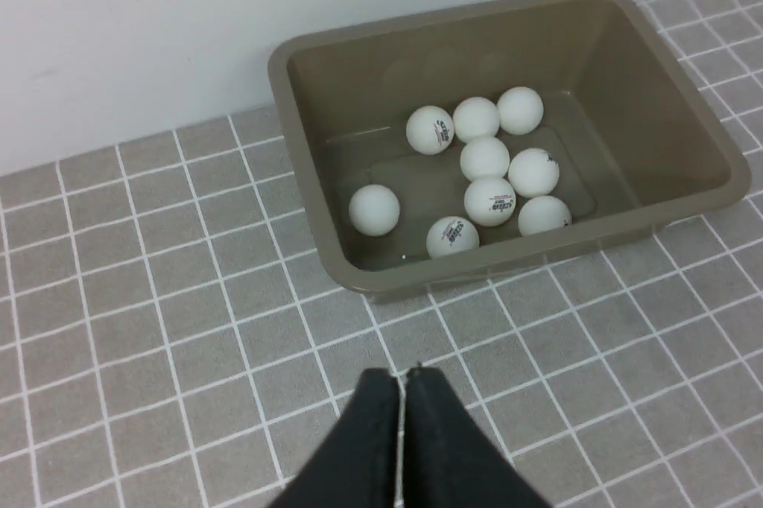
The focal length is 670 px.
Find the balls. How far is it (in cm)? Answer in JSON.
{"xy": [485, 158], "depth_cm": 53.9}
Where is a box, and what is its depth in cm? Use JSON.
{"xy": [684, 115], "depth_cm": 51.1}
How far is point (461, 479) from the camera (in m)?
0.080
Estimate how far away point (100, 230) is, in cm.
52.3
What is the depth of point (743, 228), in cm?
56.5
